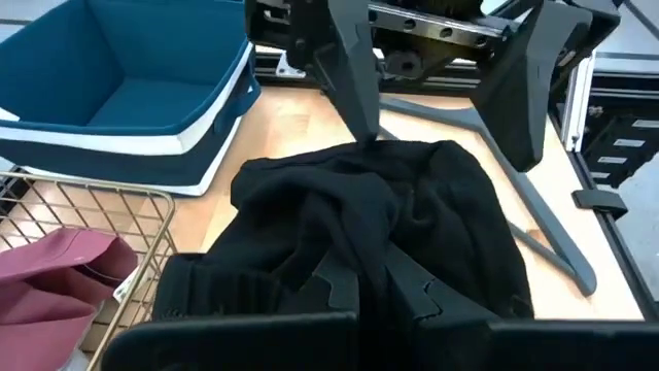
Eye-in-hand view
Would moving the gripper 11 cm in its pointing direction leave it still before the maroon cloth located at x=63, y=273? Yes
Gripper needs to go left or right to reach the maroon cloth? Left
